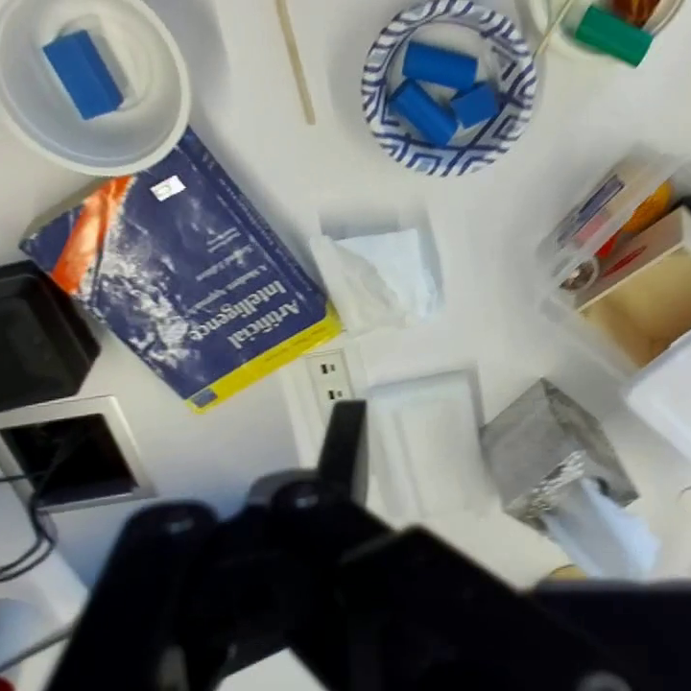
Input: Does the left side of the frame lie nearer to the thick blue book than the right side does?
Output: yes
Input: Where would you grab the blue block at x=74, y=59, its left or right side, to pull it in toward the middle of the image?
Output: right
Input: Sliding the camera sideways to centre the thick blue book, which way should it move, right or left?
Output: left
